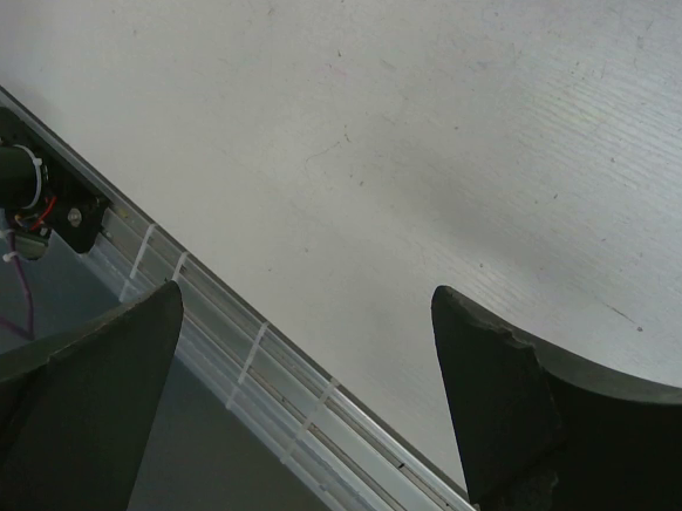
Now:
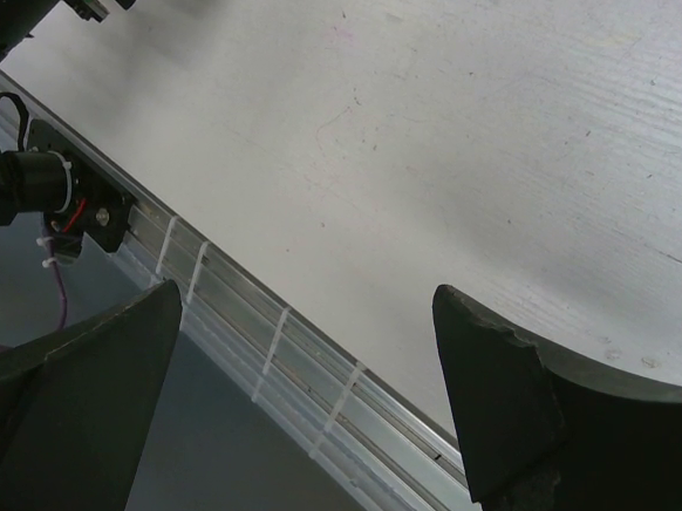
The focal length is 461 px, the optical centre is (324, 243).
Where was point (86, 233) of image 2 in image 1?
[53, 231]
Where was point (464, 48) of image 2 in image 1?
[452, 104]
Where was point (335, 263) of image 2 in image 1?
[316, 286]
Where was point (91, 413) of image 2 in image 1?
on the gripper
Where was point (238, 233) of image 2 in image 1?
[220, 248]
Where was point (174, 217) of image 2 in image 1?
[151, 224]
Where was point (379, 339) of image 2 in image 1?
[354, 359]
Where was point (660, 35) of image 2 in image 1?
[621, 121]
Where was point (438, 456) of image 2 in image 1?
[402, 465]
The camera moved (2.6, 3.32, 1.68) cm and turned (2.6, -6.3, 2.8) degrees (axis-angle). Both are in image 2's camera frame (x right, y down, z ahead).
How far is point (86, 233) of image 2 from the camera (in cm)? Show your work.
Same point in image 1: (53, 231)
Lens distortion: small
With the camera's turn undone = (53, 231) rotated by (-2.6, 6.3, -2.8) degrees = (117, 263)
Shift in x = 117 - 86 = 31 px
Pixels from centre = 117 - 324 = -207 px
Depth = (focal length × move right - pixels from centre × move ahead) / shift = (461 × 2.6 - (-207) × 1.68) / 31 = (1198.6 - (-347.76)) / 31 = 1546.36 / 31 = 49.9 cm
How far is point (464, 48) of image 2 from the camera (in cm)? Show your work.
Same point in image 1: (452, 104)
Lens distortion: small
With the camera's turn undone = (452, 104) rotated by (-2.6, 6.3, -2.8) degrees = (500, 114)
Shift in y = 114 - 48 = 66 px
Pixels from centre = 114 - 243 = -129 px
Depth = (focal length × move down - pixels from centre × move ahead) / shift = (461 × 3.32 - (-129) × 1.68) / 66 = (1530.52 - (-216.72)) / 66 = 1747.24 / 66 = 26.5 cm
